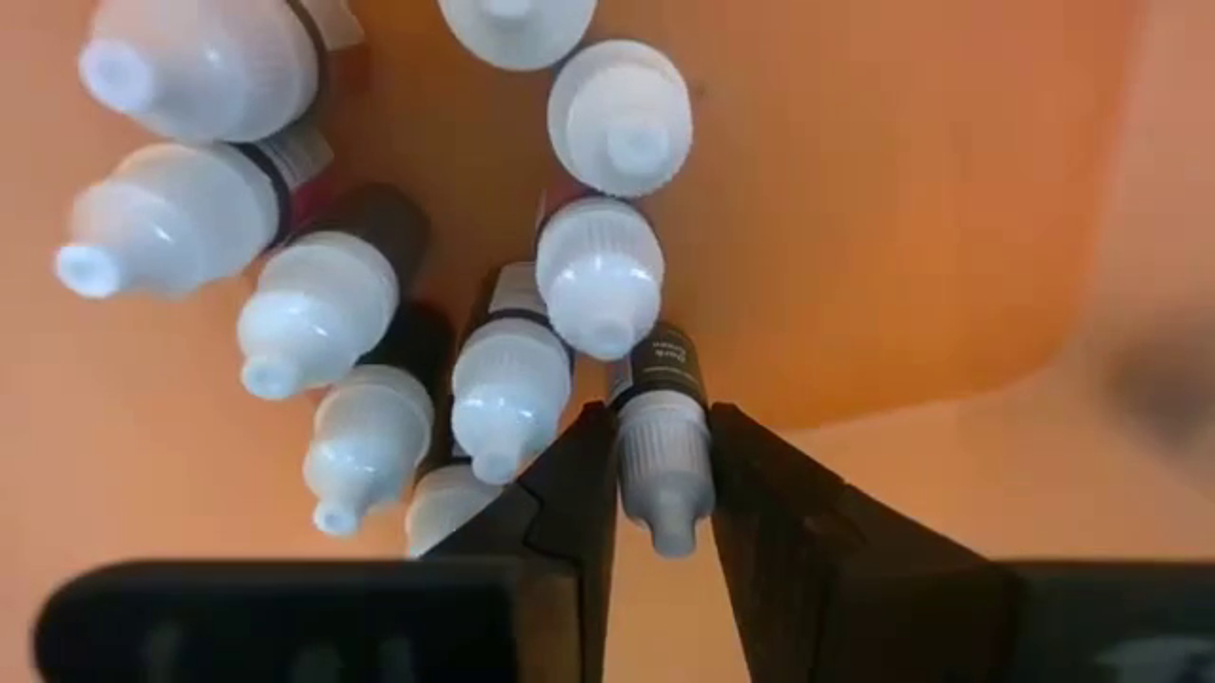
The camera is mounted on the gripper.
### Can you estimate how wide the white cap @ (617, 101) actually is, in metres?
0.017

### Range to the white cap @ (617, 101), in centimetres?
6.8

